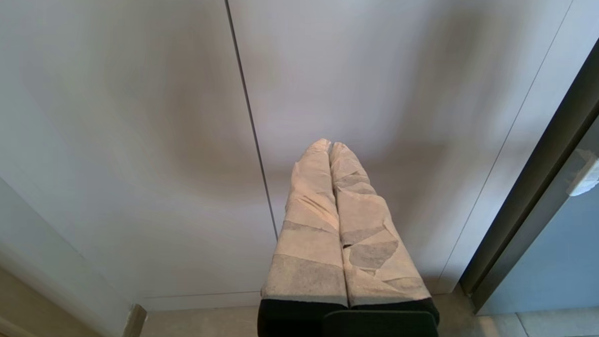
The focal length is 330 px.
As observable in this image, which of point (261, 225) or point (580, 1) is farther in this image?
point (261, 225)

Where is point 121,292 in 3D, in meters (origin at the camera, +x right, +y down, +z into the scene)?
(-0.499, 0.348, 0.903)

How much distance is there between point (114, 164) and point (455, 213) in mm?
718

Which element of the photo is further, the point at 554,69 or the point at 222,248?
the point at 222,248

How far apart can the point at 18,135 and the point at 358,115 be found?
21.20 inches

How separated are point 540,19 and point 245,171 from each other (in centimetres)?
50.4

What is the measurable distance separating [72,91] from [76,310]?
54.5cm

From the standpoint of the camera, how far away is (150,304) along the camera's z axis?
0.977 meters

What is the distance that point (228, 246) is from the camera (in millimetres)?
780

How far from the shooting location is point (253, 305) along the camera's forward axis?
1035mm

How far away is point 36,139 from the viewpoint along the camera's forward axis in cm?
51.6

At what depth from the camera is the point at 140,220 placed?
0.683 m

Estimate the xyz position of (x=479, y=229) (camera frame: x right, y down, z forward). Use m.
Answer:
(0.446, 0.151, 0.801)

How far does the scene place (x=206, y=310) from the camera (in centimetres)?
103.6

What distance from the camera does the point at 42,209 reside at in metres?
0.629

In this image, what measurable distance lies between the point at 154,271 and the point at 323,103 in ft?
2.101

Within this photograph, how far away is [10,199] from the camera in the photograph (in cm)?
57.9

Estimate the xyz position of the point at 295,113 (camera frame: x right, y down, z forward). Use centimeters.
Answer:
(-0.7, -8.8, 52.3)

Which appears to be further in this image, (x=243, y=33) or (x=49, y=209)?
(x=49, y=209)

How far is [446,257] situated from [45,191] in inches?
37.32

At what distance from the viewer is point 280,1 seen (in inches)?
15.89
